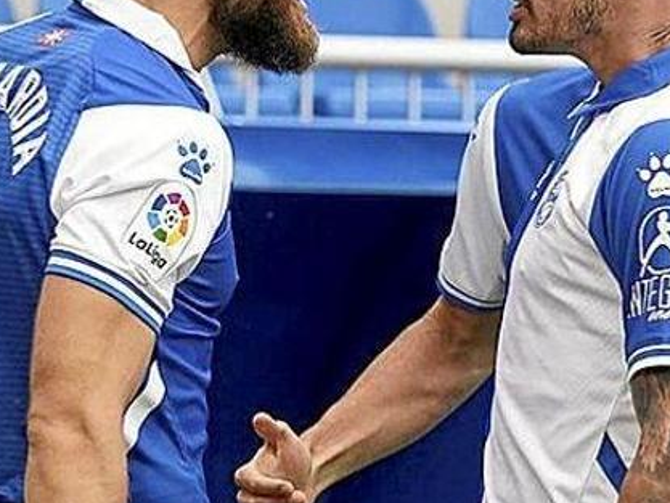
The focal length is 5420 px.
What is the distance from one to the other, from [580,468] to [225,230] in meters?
0.57

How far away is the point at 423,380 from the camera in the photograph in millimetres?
7709

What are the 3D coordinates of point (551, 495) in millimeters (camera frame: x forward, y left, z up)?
(6564, -263, -296)

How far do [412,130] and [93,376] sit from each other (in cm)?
510

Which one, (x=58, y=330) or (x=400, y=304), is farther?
(x=400, y=304)

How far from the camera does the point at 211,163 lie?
238 inches

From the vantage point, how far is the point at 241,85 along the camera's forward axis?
585 inches

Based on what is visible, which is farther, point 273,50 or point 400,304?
point 400,304

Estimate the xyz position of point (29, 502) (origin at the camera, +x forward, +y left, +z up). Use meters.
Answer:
(5.82, 0.33, -0.27)

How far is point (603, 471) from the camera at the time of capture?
650 cm

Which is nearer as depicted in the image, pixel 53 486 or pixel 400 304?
pixel 53 486

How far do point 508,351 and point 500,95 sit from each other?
735mm

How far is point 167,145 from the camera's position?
599 centimetres

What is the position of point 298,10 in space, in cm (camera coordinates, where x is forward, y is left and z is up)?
(661, 5, 29)

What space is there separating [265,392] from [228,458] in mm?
210

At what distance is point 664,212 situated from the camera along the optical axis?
607cm

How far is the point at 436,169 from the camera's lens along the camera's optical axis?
10.9 metres

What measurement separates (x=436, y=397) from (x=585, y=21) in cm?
105

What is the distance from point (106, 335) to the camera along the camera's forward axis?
581 cm

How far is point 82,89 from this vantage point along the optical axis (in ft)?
20.0

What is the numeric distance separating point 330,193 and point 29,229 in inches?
202
